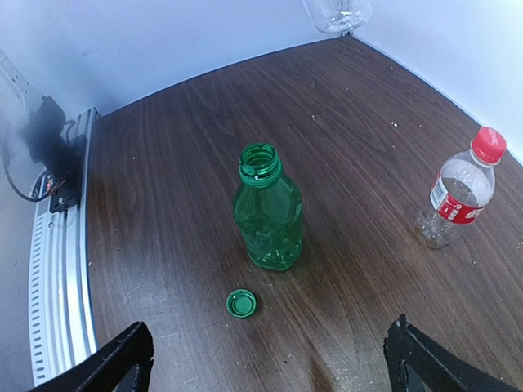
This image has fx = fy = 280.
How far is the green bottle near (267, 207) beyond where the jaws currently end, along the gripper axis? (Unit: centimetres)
12.7 cm.

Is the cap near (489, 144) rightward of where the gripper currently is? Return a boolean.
True

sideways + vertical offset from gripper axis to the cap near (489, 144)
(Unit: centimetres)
Right 18.1 cm; up 5.5 cm.

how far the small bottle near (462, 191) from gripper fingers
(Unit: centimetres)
22.2 cm.

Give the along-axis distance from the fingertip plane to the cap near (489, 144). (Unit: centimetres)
11.3 cm.

